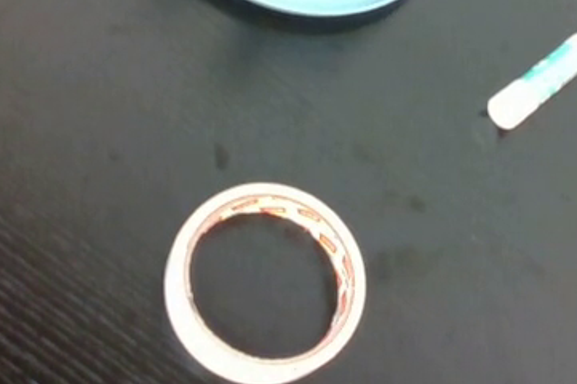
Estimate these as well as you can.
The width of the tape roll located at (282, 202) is 9.4 cm.
